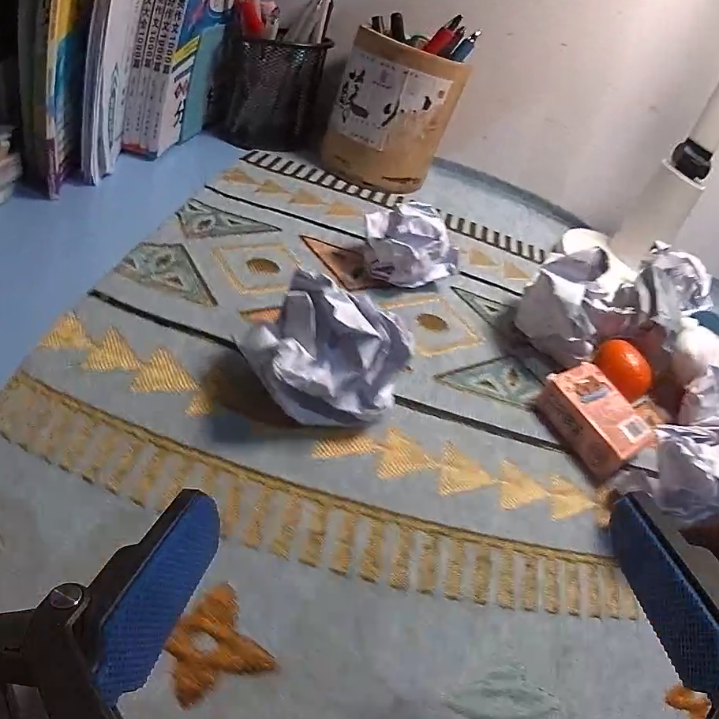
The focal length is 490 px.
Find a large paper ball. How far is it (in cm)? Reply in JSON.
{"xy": [330, 358], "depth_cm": 17.6}
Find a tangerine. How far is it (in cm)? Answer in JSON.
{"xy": [626, 368], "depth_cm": 25.5}
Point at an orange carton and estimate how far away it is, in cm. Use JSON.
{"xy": [594, 417], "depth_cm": 22.7}
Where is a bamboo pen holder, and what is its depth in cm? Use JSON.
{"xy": [397, 117], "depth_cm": 33.2}
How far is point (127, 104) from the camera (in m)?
0.278
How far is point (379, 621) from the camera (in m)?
0.145
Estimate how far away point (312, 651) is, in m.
0.130
